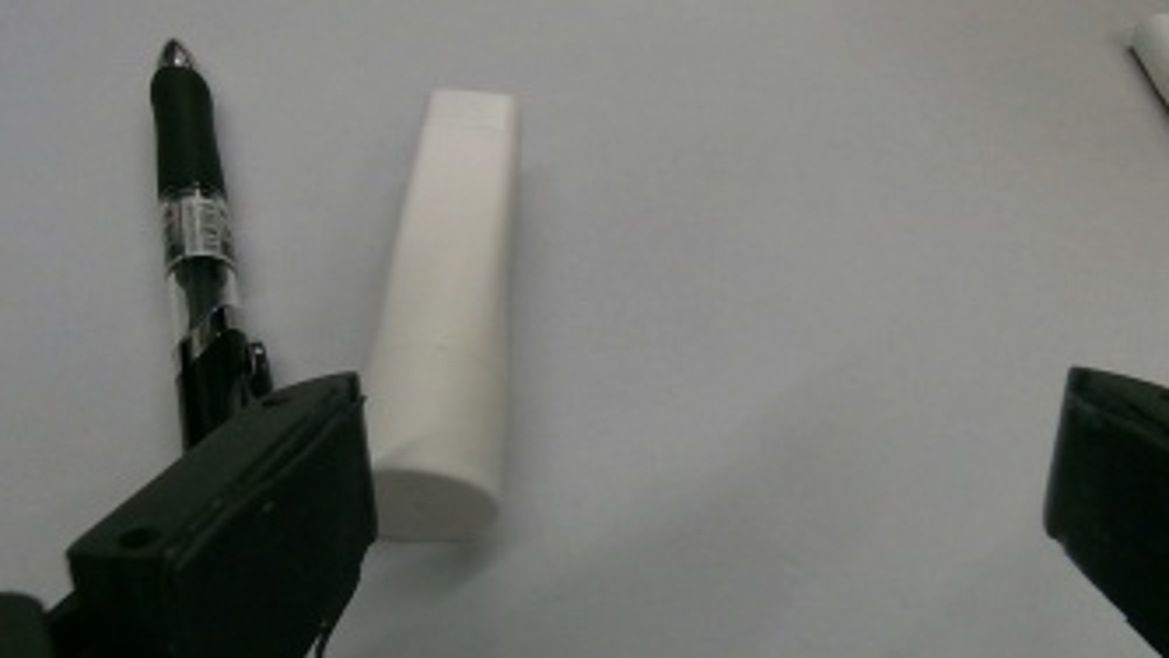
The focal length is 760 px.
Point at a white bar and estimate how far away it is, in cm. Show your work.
Position in the image: (446, 309)
Edges: (381, 314), (504, 319)
Span in pixels = √((504 − 381)² + (319 − 314)²) = 123 px
True span ≈ 2.0 cm
Distance from the camera = focal length × true span ÷ span in pixels = 760 × 2.0 ÷ 123 = 12.4 cm
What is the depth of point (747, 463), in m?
0.139
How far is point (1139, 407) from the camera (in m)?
0.076
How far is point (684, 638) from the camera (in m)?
0.120
